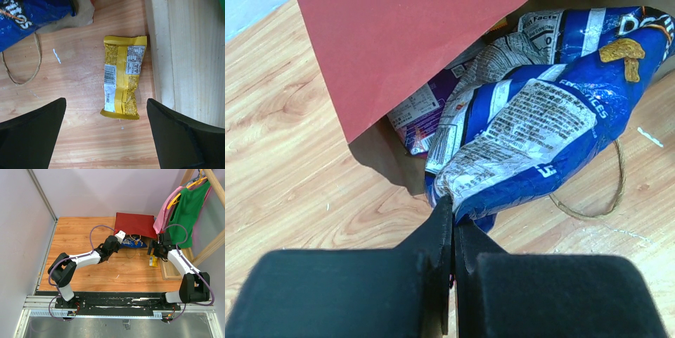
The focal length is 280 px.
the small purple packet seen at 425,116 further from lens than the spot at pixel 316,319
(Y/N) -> Y.
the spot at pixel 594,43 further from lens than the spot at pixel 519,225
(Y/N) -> N.
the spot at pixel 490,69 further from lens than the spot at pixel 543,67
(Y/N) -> Y.
